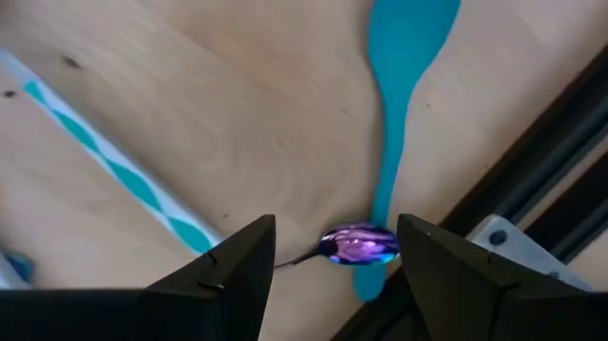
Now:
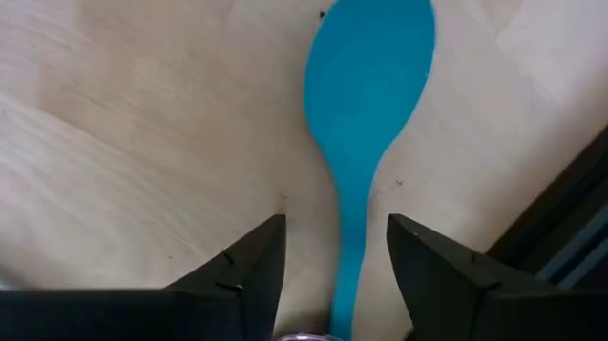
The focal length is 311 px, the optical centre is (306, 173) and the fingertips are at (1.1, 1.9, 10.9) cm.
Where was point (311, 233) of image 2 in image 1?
[361, 144]
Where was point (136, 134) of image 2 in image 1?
[244, 55]
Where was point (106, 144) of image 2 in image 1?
[224, 62]
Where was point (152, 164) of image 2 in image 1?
[252, 79]
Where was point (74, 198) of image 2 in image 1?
[198, 105]
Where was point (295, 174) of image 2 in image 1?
[353, 94]
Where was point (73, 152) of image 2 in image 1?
[202, 68]
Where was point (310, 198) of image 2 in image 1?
[363, 114]
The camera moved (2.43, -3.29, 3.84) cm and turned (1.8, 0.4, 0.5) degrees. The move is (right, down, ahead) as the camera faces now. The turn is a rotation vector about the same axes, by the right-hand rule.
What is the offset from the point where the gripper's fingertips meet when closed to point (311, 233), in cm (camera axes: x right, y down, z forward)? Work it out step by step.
In image 1: (361, 144)
Lens distortion: small
Corrected for the turn = (361, 144) rotated by (-1.8, -0.4, -0.5) degrees = (358, 153)
Parallax in y = 153 − 233 = -80 px
Pixels from centre = 153 − 173 = -20 px
Depth = (focal length × move down − pixels from centre × move ahead) ÷ parallax = (311 × (-3.29) − (-20) × 3.84) ÷ (-80) = (-1023.19 − (-76.8)) ÷ (-80) = -946.39 ÷ (-80) = 11.8 cm
Right of the camera = (x − centre x) × depth ÷ focal length = (311 − 306) × 11.8 ÷ 311 = 0.2 cm
Down from the camera = (y − centre y) × depth ÷ focal length = (233 − 173) × 11.8 ÷ 311 = 2.3 cm
From the fingertips = (right, down, depth) − fingertips = (0.2, 2.3, 11.8) − (1.1, 1.9, 10.9) = (-0.9, 0.4, 0.9) cm
Between the fingers? maybe
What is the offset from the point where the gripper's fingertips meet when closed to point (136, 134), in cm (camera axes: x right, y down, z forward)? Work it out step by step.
In image 1: (244, 55)
Lens distortion: small
Corrected for the turn = (244, 55) rotated by (-1.8, -0.4, -0.5) degrees = (241, 66)
Parallax in x = 241 − 136 = 105 px
Pixels from centre = 241 − 306 = -65 px
Depth = (focal length × move right − pixels from centre × move ahead) ÷ parallax = (311 × 2.43 − (-65) × 3.84) ÷ 105 = (755.73 − (-249.6)) ÷ 105 = 1005.33 ÷ 105 = 9.6 cm
Right of the camera = (x − centre x) × depth ÷ focal length = (136 − 306) × 9.6 ÷ 311 = -5.2 cm
Down from the camera = (y − centre y) × depth ÷ focal length = (134 − 173) × 9.6 ÷ 311 = -1.2 cm
From the fingertips = (right, down, depth) − fingertips = (-5.2, -1.2, 9.6) − (1.1, 1.9, 10.9) = (-6.3, -3.1, -1.3) cm
Between the fingers? no
